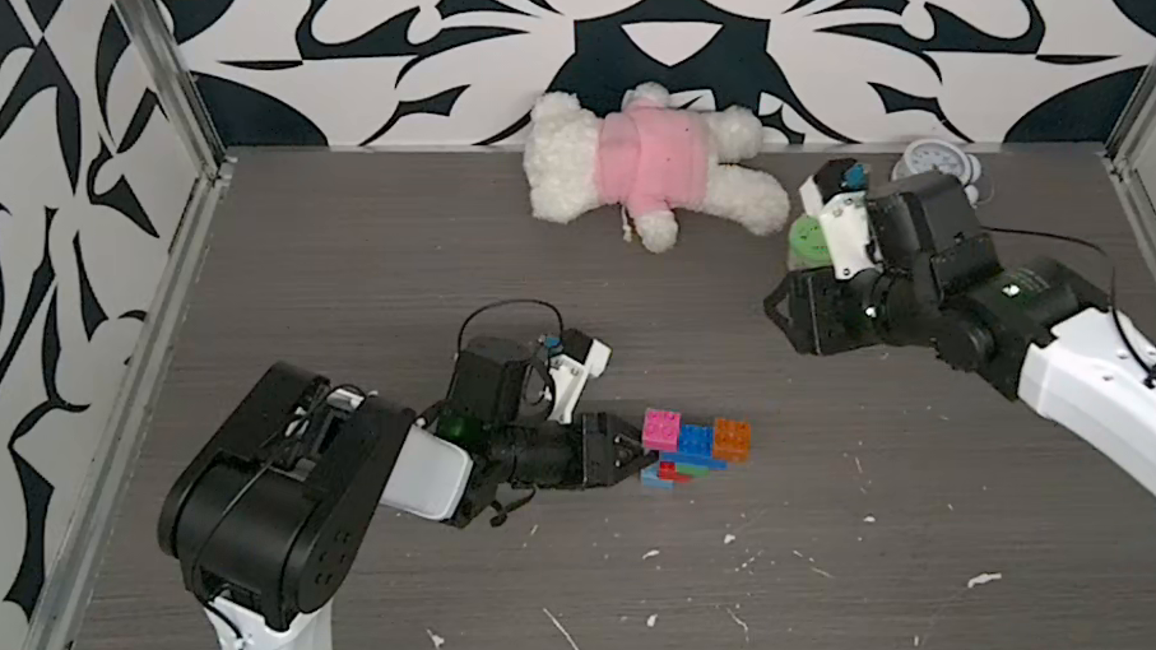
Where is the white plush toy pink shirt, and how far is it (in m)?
(651, 158), 1.098 m
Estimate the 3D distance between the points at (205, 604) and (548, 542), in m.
0.411
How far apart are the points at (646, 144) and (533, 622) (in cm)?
52.2
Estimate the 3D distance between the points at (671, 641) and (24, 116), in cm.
77.1
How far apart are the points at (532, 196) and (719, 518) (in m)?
0.423
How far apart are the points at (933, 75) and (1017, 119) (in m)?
0.141
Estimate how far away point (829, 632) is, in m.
0.863
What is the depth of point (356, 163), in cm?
125.3
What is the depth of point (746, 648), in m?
0.851
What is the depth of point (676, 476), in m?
0.922
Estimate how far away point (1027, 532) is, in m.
0.922
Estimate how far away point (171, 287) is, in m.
1.161
